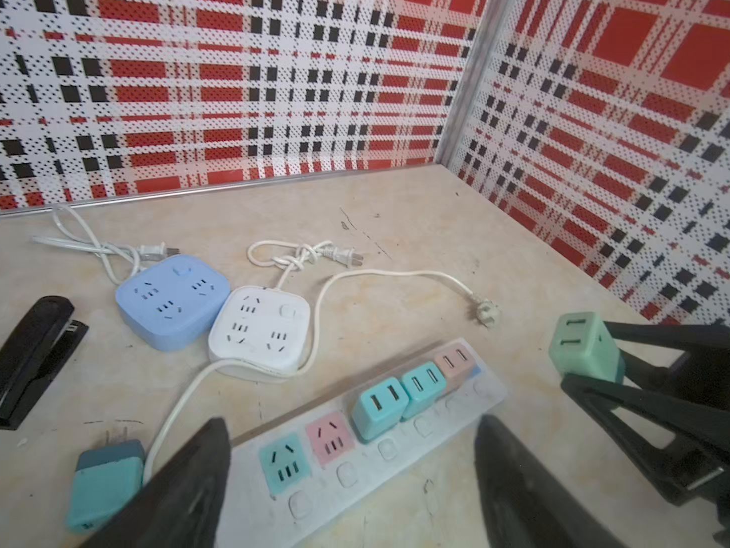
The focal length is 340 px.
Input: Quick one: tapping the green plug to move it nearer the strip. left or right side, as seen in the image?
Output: Right
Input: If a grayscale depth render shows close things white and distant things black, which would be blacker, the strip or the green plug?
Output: The strip
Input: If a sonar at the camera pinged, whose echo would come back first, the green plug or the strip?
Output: The green plug
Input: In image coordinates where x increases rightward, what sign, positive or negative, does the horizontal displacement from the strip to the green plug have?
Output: Positive
